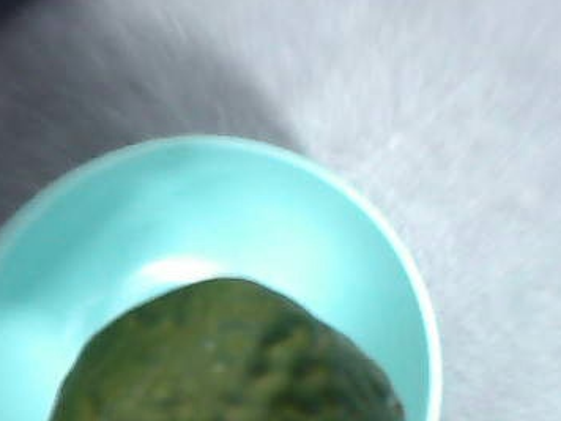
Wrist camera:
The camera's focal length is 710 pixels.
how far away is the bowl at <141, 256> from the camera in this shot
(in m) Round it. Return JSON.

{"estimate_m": 0.21}

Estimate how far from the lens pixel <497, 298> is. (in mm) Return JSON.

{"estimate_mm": 261}

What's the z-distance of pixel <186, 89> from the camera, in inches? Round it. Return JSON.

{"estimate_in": 9}

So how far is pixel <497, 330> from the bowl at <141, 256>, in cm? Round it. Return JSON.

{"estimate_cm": 13}

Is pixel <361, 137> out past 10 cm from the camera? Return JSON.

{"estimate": true}

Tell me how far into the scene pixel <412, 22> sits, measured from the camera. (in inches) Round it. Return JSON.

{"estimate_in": 10}

